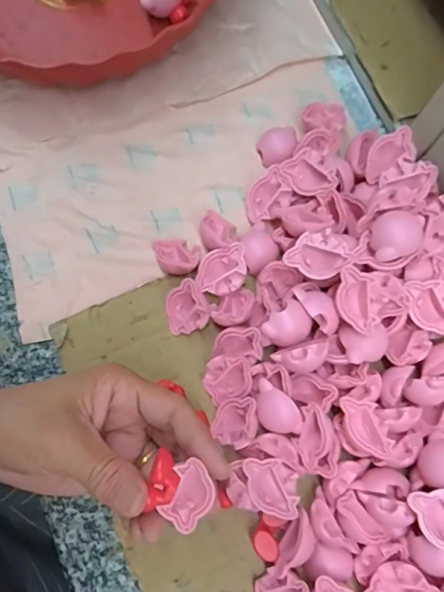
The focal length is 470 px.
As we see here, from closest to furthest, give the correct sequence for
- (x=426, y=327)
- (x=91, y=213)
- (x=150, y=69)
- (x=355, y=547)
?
(x=355, y=547) → (x=426, y=327) → (x=91, y=213) → (x=150, y=69)

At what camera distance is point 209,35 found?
1.209ft

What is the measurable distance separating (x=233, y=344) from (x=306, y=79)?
203 mm

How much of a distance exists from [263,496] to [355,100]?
28.5cm

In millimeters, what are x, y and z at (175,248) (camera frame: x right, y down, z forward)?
(-31, -30, 312)

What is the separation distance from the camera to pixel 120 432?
0.834 feet

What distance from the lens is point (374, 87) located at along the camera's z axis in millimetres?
350

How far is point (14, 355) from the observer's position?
0.955 ft

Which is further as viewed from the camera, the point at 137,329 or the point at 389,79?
the point at 389,79

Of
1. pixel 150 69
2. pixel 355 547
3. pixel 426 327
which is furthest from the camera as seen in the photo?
pixel 150 69

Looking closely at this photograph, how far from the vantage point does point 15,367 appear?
29.0 cm

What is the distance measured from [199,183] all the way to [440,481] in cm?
23.4

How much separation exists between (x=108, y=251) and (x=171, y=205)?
54mm

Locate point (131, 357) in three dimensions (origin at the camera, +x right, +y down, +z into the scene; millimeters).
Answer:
(-58, 39, 294)

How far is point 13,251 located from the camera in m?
0.31

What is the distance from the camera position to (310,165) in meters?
0.31

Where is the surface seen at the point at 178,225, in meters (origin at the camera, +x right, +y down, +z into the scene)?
(-0.030, -0.047, 0.324)

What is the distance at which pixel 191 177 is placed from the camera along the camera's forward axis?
0.34 m

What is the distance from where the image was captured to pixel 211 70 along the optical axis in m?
0.36

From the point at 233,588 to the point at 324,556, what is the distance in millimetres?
56

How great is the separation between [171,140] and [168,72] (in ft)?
0.18

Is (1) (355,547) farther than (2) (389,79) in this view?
No

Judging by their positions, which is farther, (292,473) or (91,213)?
(91,213)
